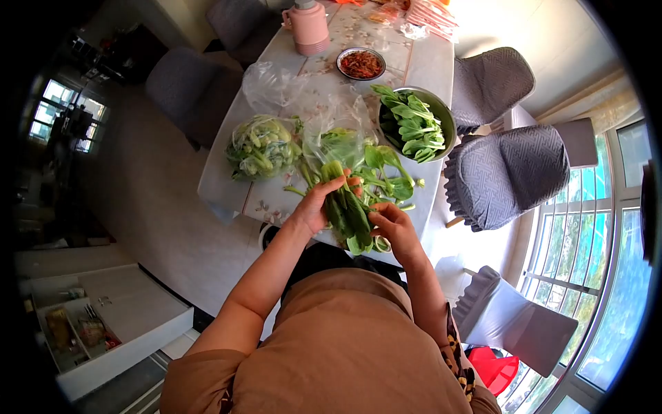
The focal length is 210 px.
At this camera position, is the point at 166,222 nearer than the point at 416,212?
No

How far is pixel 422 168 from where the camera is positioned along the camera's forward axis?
24.61 inches

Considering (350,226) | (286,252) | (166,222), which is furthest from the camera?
(166,222)

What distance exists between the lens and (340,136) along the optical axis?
608 millimetres

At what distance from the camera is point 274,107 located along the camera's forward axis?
0.639 meters

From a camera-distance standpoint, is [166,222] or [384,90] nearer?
[384,90]

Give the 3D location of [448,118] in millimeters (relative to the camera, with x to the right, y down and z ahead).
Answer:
(370, -302, 561)

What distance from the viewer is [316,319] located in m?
0.273

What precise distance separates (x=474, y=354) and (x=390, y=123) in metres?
1.318

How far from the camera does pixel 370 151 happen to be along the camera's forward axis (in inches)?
24.00

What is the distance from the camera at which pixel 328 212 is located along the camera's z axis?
43.2 centimetres

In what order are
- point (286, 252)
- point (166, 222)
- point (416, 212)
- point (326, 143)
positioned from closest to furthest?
point (286, 252), point (326, 143), point (416, 212), point (166, 222)

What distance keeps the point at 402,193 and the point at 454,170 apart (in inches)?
25.07

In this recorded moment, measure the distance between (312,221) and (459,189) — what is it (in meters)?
0.882

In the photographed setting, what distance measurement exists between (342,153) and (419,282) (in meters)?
0.377

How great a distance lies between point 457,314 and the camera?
1.085 metres

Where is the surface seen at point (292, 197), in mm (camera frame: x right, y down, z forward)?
(-123, -44, 632)

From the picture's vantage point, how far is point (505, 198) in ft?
2.877

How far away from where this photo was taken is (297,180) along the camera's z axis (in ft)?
2.088

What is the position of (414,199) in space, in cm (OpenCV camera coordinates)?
(25.1, -3.8, 62.2)

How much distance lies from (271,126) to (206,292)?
1.423 metres

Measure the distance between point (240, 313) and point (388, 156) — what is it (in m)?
0.567
